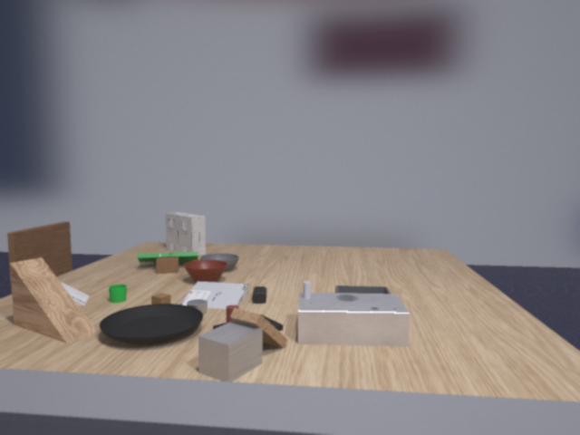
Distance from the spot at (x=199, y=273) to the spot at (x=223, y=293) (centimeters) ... 10
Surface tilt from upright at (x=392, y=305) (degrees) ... 90
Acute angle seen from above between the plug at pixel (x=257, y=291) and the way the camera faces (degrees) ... 2
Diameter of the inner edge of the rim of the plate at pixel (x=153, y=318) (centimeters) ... 14
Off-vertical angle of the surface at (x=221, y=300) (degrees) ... 78
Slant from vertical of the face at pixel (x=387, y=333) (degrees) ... 0
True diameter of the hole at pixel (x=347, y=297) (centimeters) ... 3
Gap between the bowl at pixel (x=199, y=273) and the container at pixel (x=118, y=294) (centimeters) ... 13
